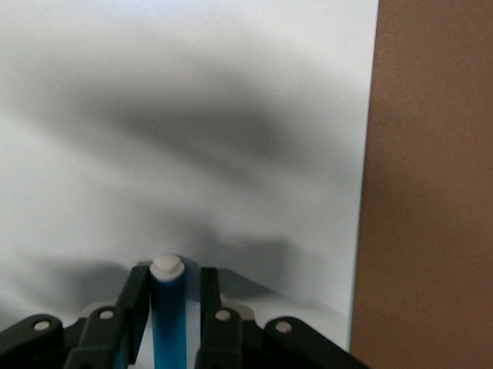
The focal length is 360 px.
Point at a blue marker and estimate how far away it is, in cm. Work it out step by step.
Position in the image: (168, 287)
Endpoints: (152, 317), (184, 317)
Span in the image = 184 - 152 = 32 px
Actual span ≈ 1.4 cm
Depth = focal length × actual span / span in the image = 360 × 1.4 / 32 = 15.7 cm
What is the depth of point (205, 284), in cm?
14.0
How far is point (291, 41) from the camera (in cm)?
13.7
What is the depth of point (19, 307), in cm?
17.3
